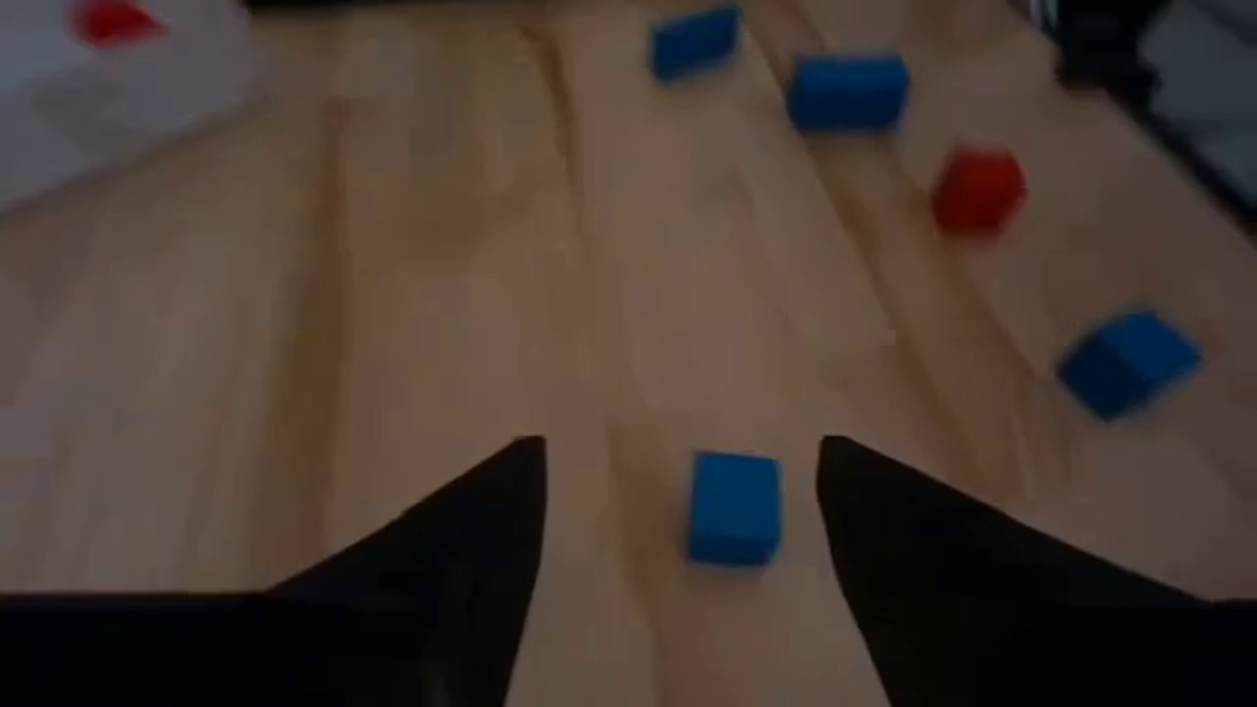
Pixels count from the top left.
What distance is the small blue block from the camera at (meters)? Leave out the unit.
0.208

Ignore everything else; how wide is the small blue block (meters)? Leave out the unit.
0.029

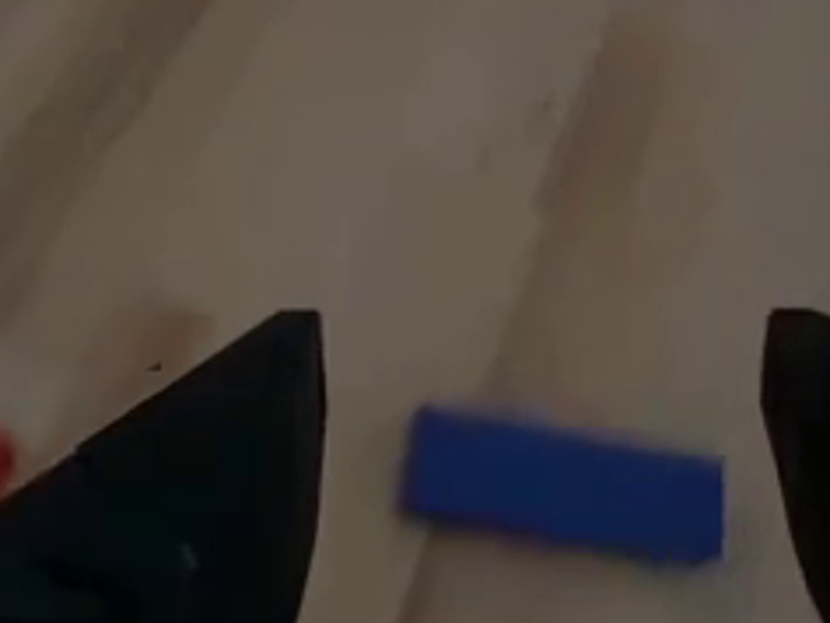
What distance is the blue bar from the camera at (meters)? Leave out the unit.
0.262

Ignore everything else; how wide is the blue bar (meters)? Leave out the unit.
0.027

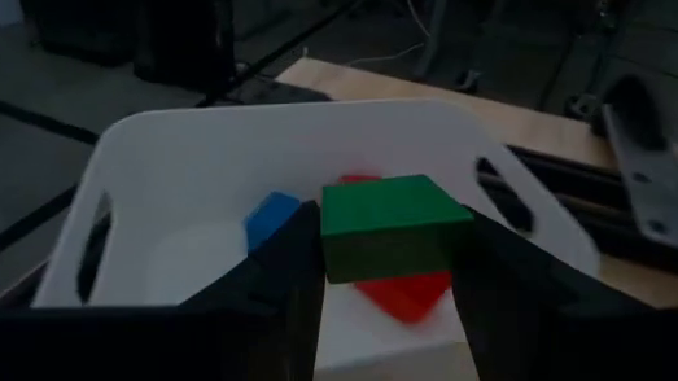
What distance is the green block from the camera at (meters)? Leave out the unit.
0.089

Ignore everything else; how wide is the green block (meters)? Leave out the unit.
0.033

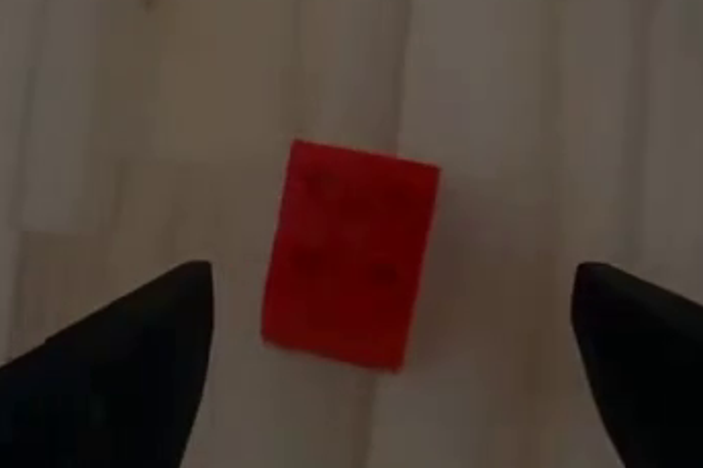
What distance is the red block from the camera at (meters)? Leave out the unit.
0.136

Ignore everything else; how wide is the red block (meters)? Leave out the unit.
0.031

